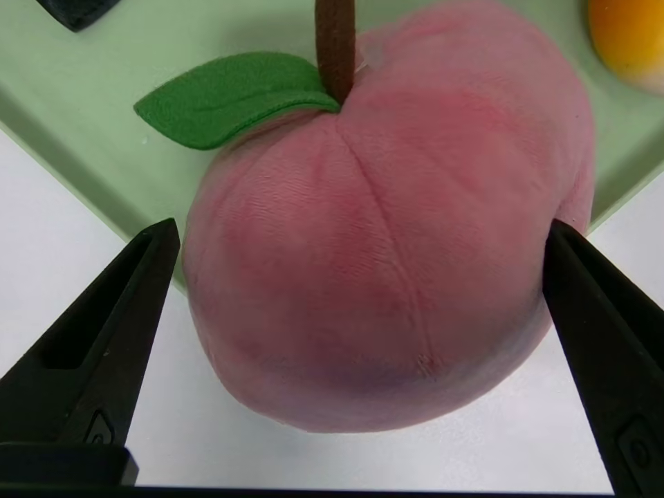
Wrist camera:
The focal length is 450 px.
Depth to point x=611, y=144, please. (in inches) Its depth is about 6.5 in.
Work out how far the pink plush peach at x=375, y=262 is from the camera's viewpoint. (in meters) That's 0.093 m.
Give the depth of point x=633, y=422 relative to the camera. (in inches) Roughly 3.0 in from the viewpoint.
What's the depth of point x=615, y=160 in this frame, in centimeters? About 16.5 cm from the camera.
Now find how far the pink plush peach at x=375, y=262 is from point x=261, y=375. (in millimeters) About 44 mm apart.
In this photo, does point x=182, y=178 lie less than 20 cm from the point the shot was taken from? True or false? true
